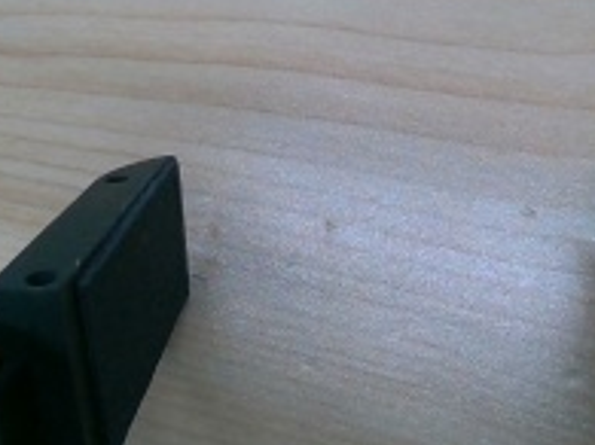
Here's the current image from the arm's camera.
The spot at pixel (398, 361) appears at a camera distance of 98 millimetres.
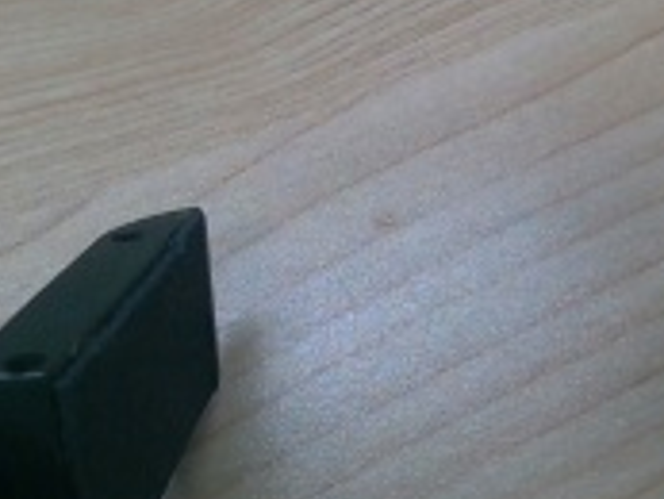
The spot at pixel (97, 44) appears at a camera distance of 134 millimetres.
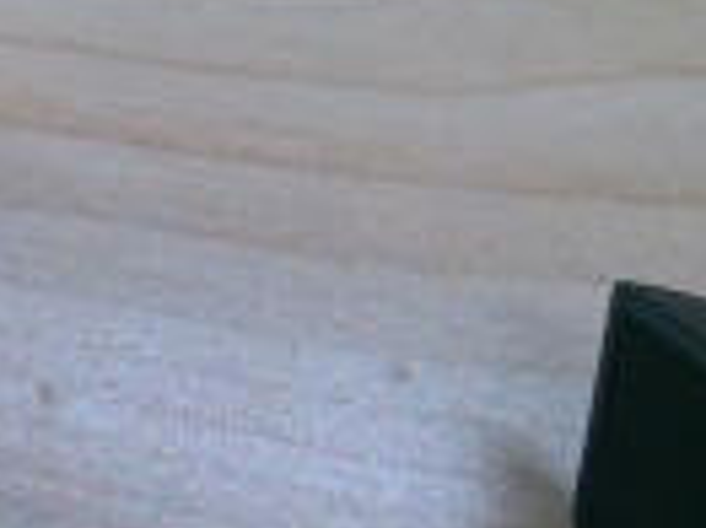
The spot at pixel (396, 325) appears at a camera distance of 115 millimetres.
